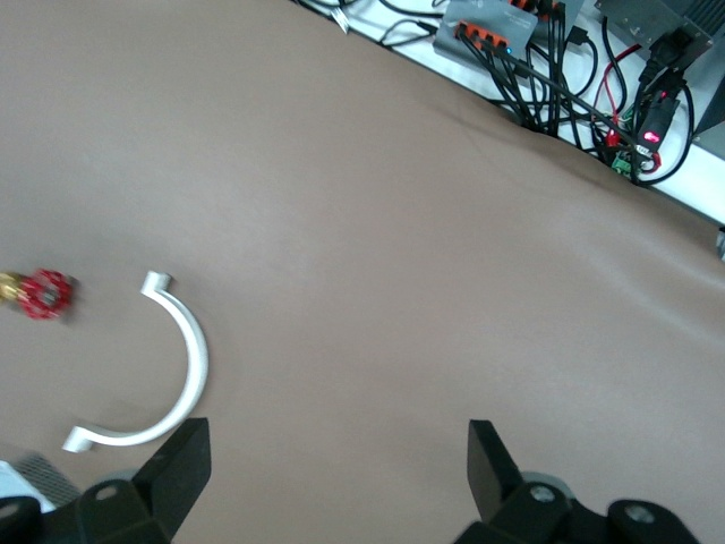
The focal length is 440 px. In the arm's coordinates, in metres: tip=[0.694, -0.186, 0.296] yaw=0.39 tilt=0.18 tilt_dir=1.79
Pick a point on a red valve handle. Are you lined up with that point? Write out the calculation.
Red valve handle: at (42, 294)
Where the gripper would land: (349, 362)
Offset right in the picture ≈ -0.303 m
Offset up in the picture ≈ 0.076 m
Picture right, in the arm's axes = (cos(yaw), sin(yaw)) = (cos(0.39), sin(0.39)) = (0.925, 0.380)
Picture up, in the arm's axes = (-sin(yaw), cos(yaw)) = (-0.380, 0.925)
Move = offset right * picture right + offset up * picture up = -0.303 * (0.925, 0.380) + 0.076 * (-0.380, 0.925) = (-0.309, -0.045) m
Target = tip + move = (0.694, -0.186) + (-0.309, -0.045) = (0.385, -0.231) m
Length of the move = sqrt((-0.309)^2 + (-0.045)^2) = 0.312 m
Lined up (within 0.02 m)? 0.312 >= 0.02, so no
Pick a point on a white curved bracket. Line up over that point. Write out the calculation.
White curved bracket: at (197, 365)
Where the gripper would land: (349, 362)
Offset right in the picture ≈ -0.154 m
Offset up in the picture ≈ 0.002 m
Picture right, in the arm's axes = (cos(yaw), sin(yaw)) = (cos(0.39), sin(0.39)) = (0.925, 0.380)
Picture up, in the arm's axes = (-sin(yaw), cos(yaw)) = (-0.380, 0.925)
Move = offset right * picture right + offset up * picture up = -0.154 * (0.925, 0.380) + 0.002 * (-0.380, 0.925) = (-0.143, -0.057) m
Target = tip + move = (0.694, -0.186) + (-0.143, -0.057) = (0.551, -0.243) m
Length of the move = sqrt((-0.143)^2 + (-0.057)^2) = 0.154 m
Lined up already (within 0.02 m)? 0.154 >= 0.02, so no
